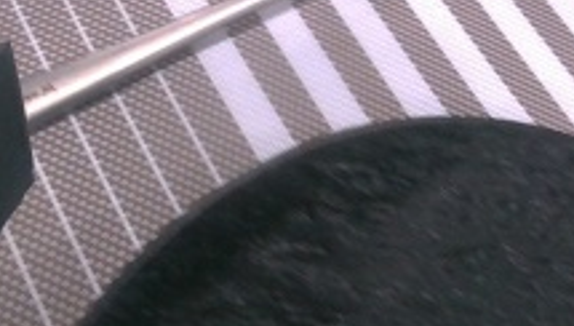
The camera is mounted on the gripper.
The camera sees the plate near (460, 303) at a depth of 142mm.
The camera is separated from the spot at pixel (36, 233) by 138mm.
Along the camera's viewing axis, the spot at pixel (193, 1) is 165mm out.
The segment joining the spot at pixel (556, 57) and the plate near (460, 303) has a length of 90mm.
